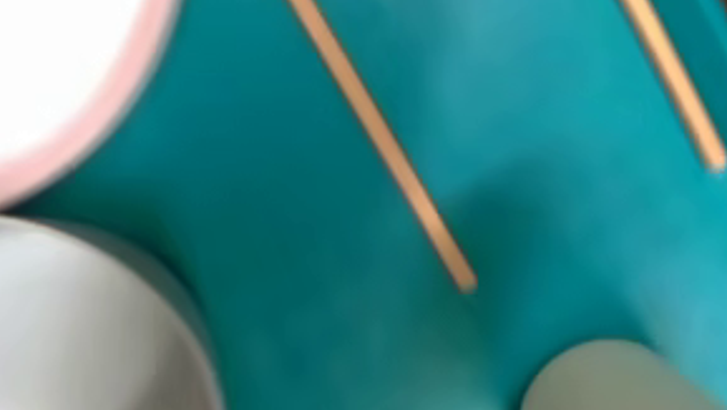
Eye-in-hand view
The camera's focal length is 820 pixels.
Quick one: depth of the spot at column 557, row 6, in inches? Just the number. 9.5
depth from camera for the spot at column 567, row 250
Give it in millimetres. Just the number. 262
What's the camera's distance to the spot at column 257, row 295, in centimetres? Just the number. 26.7
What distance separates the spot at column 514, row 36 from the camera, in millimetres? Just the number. 245
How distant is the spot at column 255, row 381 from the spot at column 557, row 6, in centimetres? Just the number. 15.3
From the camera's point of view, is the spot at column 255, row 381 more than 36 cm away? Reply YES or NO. NO.
